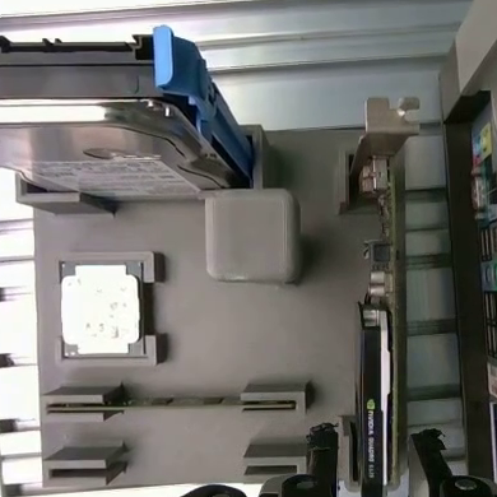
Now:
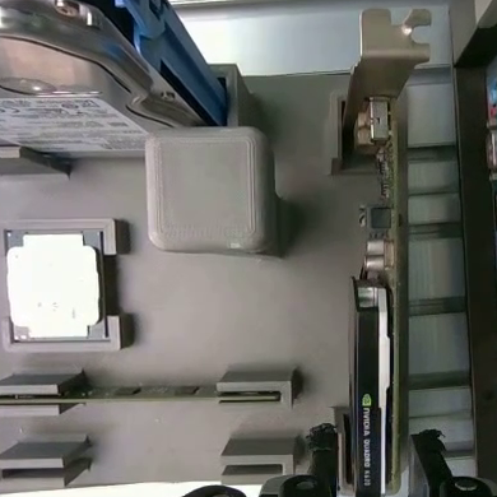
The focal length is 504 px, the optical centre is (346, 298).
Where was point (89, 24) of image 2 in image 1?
[167, 115]
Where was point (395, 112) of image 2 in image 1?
[393, 167]
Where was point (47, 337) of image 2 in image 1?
[93, 353]
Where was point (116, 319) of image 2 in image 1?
[153, 338]
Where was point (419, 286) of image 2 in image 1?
[416, 309]
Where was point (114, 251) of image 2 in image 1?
[152, 280]
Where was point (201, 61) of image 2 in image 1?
[236, 126]
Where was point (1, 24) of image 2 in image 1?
[103, 118]
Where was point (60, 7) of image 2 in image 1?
[150, 106]
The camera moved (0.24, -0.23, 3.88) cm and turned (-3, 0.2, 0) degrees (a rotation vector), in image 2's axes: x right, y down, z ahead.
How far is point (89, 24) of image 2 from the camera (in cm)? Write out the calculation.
Match in image 1: (167, 115)
Lens distortion: small
Corrected for the turn = (167, 115) rotated by (3, -0.2, 0) degrees = (161, 84)
Shift in x = 161 - 89 = 72 px
Pixels from centre = 161 - 346 = -185 px
Depth = (focal length * move right - pixels from centre * move ahead) / shift = (504 * 0.24 - (-185) * 3.88) / 72 = (120.96 - (-717.8)) / 72 = 838.76 / 72 = 11.6 cm
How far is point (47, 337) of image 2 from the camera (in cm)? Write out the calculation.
Match in image 1: (93, 353)
Lens distortion: small
Corrected for the turn = (93, 353) rotated by (3, -0.2, 0) degrees = (92, 326)
Shift in x = 92 - 47 = 45 px
Pixels from centre = 92 - 346 = -254 px
Depth = (focal length * move right - pixels from centre * move ahead) / shift = (504 * 0.24 - (-254) * 3.88) / 45 = (120.96 - (-985.52)) / 45 = 1106.48 / 45 = 24.6 cm
